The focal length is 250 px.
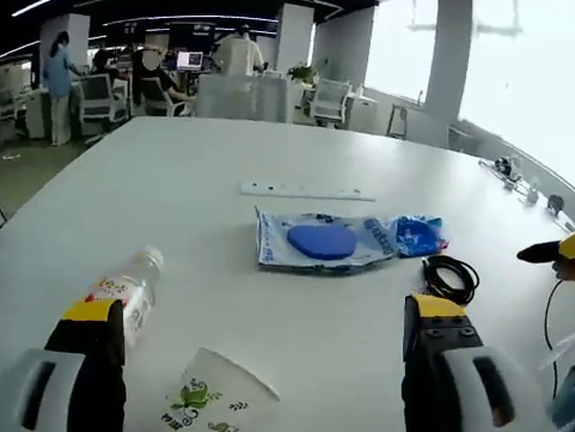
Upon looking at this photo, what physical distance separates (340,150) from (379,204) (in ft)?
1.103

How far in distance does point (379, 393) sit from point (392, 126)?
3.399m

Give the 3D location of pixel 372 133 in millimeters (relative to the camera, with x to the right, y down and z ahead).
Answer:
(1262, -1172, 3411)

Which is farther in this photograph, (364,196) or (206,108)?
(206,108)

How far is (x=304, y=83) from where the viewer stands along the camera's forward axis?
3.322 m

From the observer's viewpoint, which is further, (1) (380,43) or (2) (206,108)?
(1) (380,43)

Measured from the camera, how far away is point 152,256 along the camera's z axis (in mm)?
247

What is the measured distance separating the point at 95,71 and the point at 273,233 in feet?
10.214

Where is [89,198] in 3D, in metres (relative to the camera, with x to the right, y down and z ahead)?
(-0.370, -0.024, 0.366)

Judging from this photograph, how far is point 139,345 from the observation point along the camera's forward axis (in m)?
0.194

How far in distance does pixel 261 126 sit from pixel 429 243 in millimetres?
736

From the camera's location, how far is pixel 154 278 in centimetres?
24.1

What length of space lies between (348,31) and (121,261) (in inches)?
227.84

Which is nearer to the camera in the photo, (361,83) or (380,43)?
(380,43)

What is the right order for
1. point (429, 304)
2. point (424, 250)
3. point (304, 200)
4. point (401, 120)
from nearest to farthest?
point (429, 304)
point (424, 250)
point (304, 200)
point (401, 120)

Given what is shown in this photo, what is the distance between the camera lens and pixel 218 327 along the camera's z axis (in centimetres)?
23.8

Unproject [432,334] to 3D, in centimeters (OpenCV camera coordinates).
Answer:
(5.2, 4.3, 7.2)

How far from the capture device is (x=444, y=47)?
6.885 feet

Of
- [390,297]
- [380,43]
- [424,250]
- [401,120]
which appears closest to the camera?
[390,297]

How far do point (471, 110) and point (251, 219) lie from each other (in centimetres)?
285.6

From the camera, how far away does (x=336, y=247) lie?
365mm

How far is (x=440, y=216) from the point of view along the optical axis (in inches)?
20.68

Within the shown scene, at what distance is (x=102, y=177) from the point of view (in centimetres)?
43.1
